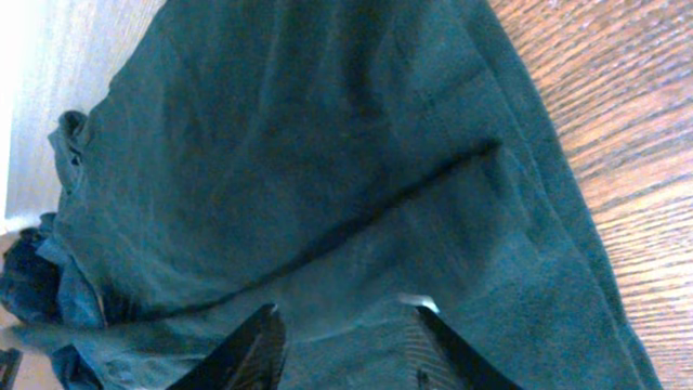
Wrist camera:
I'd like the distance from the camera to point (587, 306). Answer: Roughly 112 millimetres.
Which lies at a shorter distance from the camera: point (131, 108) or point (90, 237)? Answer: Point (131, 108).
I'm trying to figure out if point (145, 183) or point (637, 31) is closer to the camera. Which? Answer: Point (637, 31).
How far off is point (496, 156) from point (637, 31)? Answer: Roughly 47 millimetres.
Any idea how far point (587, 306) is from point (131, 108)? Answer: Roughly 311 millimetres.
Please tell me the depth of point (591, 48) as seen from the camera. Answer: Roughly 97 millimetres.
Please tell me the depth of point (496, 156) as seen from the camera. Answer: Roughly 114 millimetres.
